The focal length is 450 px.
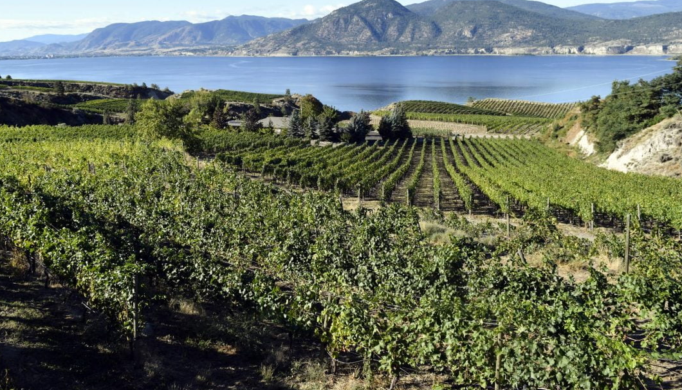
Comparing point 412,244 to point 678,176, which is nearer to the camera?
point 412,244

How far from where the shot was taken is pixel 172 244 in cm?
1761

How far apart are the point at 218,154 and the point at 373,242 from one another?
33732mm

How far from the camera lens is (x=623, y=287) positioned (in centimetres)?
1055

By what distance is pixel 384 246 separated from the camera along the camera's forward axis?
625 inches

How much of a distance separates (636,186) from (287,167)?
90.2ft

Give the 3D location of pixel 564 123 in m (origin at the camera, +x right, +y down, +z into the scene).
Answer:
(35.81, -11.39, 72.84)

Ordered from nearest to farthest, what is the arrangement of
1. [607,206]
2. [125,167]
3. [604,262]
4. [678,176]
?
[604,262], [607,206], [125,167], [678,176]

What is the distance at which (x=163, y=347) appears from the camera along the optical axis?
1183 cm

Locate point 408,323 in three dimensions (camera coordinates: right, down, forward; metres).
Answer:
(1.61, 3.08, 10.88)

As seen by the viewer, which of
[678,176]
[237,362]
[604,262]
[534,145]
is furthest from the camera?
[534,145]

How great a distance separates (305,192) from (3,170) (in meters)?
19.9

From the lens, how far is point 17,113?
69.5m

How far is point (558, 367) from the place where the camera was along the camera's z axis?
340 inches

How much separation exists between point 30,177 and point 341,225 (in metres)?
19.1

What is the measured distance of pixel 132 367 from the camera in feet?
35.1

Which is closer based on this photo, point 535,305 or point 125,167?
point 535,305

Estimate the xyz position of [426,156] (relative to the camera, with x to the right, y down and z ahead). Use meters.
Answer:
(11.41, -5.09, 60.27)

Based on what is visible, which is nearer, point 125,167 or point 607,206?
point 607,206

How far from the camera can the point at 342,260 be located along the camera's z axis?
14.0 m

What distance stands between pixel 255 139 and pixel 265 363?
158 feet

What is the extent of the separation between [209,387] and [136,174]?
21.4m

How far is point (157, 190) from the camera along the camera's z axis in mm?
24523
